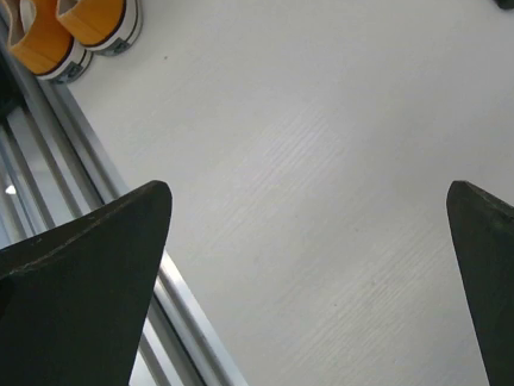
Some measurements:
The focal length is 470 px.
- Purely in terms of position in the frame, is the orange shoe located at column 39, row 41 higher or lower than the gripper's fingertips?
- Higher.
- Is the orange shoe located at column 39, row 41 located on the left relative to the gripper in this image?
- Yep.
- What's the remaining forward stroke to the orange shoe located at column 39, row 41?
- 28.9 centimeters.
